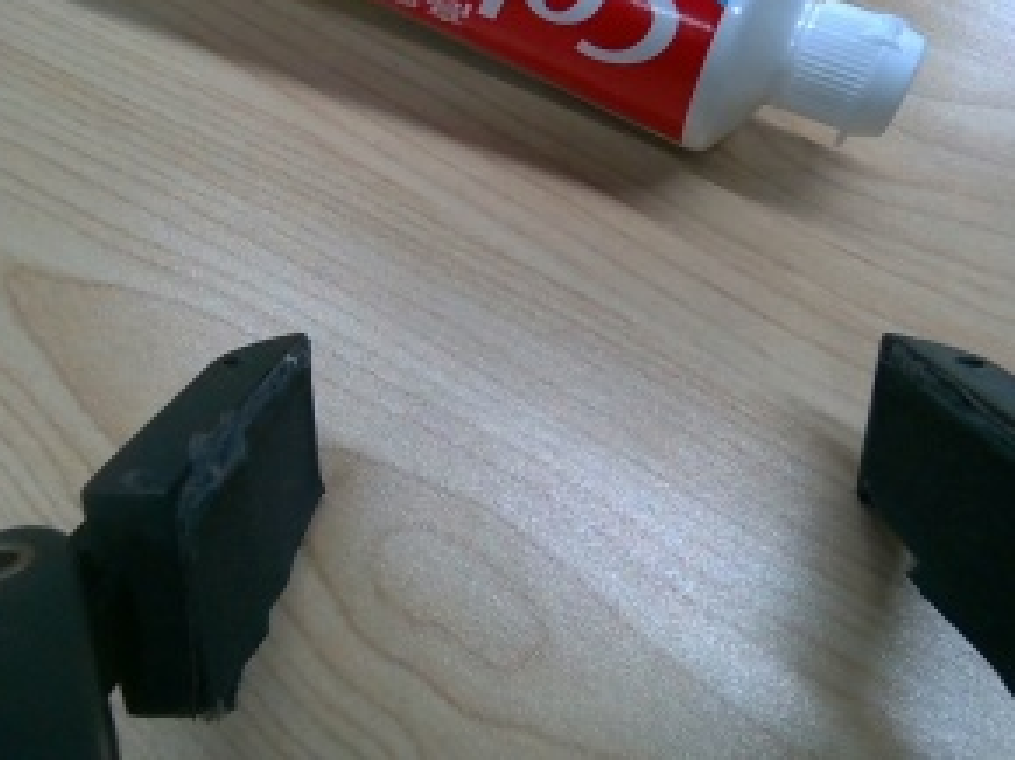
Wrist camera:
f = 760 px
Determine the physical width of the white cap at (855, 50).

18 millimetres

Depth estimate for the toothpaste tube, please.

107 millimetres

